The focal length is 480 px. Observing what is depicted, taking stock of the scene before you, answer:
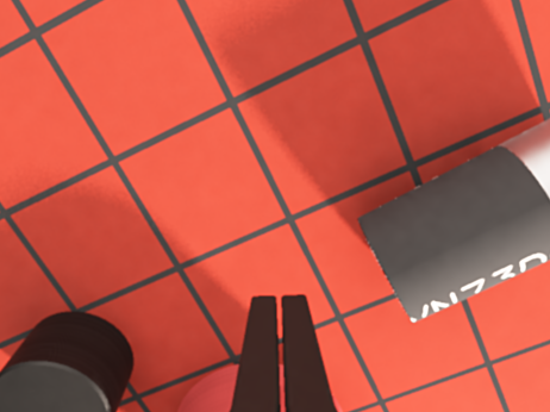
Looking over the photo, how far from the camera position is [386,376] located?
172 millimetres

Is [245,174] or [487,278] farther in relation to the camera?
[245,174]

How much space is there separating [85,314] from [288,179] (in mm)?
82

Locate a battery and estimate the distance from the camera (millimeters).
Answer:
(476, 222), 118 millimeters

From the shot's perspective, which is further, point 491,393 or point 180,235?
point 491,393

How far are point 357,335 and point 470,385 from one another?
0.05 meters

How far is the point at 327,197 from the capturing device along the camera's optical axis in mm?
148

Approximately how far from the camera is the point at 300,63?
133mm

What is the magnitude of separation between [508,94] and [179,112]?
0.308 ft

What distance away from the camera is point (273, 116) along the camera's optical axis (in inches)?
5.45

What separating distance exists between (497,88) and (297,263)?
0.08m

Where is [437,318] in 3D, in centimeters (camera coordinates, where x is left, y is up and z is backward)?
(-5.5, -3.8, -16.3)

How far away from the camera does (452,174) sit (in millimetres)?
128

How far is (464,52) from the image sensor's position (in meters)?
0.13

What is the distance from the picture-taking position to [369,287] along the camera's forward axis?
15.9 cm

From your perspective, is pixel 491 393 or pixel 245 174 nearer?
pixel 245 174

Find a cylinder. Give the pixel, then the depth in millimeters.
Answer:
(62, 378), 138 millimeters

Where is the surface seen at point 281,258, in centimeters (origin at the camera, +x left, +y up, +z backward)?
(-0.2, -1.7, -15.5)

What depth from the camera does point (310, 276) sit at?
0.516 feet
